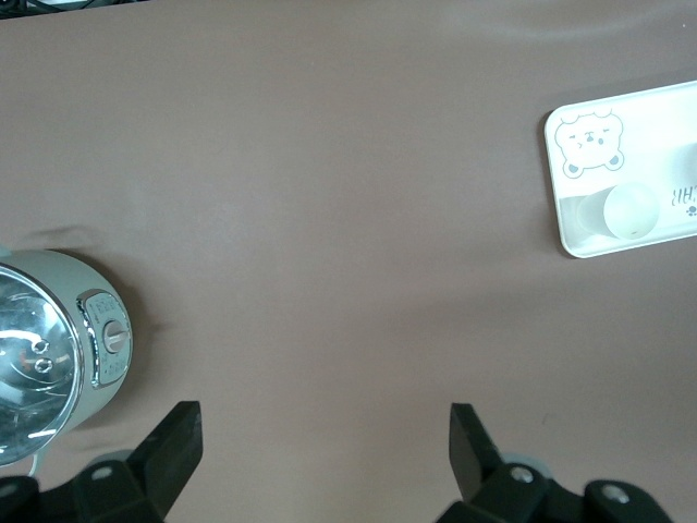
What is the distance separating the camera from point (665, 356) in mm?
645

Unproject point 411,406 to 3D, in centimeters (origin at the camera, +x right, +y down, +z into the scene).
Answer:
(8.9, 21.2, 63.4)

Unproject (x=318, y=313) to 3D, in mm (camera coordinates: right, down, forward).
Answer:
(-49, 69, 618)

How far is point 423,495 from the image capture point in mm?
646

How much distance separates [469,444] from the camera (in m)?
0.122

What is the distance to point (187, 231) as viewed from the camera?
60.1 centimetres

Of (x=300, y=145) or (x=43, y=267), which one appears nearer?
(x=43, y=267)

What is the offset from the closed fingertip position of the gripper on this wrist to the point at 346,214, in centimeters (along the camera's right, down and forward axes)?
(0.3, -13.7, 44.4)

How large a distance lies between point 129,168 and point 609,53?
2.324 feet

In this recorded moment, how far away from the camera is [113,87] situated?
0.582 metres

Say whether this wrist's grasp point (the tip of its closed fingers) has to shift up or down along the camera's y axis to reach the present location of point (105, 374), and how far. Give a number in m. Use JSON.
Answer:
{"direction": "down", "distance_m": 0.070}

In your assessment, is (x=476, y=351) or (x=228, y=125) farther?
(x=476, y=351)

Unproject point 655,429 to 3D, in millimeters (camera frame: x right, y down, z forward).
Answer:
(473, 255, 653)

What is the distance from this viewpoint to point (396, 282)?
24.37 inches

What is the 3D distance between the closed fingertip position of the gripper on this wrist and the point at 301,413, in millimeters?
495

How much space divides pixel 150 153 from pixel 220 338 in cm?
28.1

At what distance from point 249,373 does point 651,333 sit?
2.010 ft

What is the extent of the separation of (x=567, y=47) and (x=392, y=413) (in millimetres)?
593

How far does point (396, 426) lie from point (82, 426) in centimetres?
46.6

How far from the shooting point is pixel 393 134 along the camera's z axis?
1.977 ft

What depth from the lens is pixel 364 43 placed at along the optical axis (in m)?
0.591

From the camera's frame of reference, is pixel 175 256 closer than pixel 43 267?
No

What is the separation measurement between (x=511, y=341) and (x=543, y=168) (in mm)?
260

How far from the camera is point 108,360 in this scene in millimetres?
515

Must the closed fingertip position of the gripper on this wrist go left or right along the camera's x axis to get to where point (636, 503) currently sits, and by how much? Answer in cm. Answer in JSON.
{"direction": "right", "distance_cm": 7.3}
